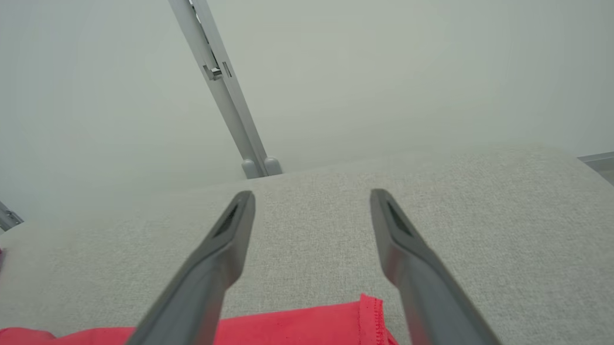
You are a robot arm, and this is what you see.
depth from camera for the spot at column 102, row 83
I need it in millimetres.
718 millimetres
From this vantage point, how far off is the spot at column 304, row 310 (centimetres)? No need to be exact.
24 centimetres
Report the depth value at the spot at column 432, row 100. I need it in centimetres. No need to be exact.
67 centimetres
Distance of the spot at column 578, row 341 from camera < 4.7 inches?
No
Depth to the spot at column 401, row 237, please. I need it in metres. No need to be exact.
0.08 metres
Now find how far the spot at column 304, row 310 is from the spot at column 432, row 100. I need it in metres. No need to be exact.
0.59 metres
